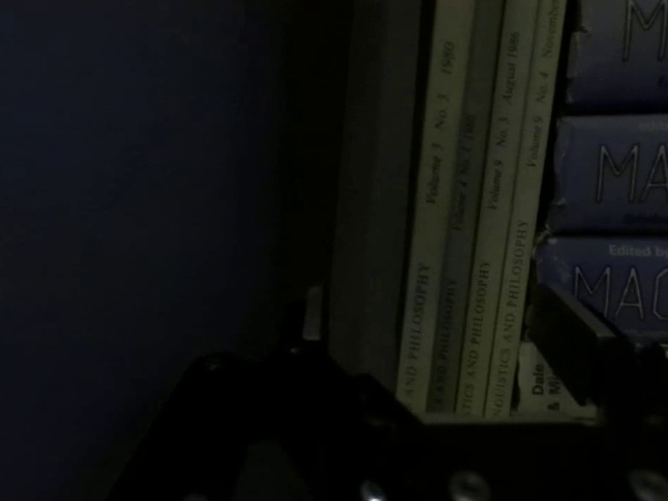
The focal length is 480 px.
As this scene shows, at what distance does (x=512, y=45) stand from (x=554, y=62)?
15 millimetres

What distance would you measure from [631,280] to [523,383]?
0.05m

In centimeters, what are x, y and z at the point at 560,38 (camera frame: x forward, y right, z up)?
(15.3, 7.3, 6.9)

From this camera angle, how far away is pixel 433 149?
0.541 ft

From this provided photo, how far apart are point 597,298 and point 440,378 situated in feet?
0.20

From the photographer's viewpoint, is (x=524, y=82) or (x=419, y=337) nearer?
(x=524, y=82)

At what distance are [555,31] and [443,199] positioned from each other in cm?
6.3

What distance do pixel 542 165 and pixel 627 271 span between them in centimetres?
4.6

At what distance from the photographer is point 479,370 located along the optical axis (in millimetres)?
175

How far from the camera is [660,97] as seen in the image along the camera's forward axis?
5.83 inches

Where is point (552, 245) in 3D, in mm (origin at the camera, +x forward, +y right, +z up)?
(164, 76, 2)

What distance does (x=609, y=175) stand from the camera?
15.5 cm

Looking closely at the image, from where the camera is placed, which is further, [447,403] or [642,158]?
[447,403]

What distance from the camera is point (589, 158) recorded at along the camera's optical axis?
0.510ft

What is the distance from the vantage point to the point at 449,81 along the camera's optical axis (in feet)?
0.52

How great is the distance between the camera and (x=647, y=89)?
148mm

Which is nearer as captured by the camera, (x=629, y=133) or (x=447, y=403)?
(x=629, y=133)

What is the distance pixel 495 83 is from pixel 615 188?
5.3cm

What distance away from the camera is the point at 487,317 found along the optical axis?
171 millimetres

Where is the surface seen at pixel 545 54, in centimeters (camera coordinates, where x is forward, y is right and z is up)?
(15.4, 6.9, 6.4)

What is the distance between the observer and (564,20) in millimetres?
152
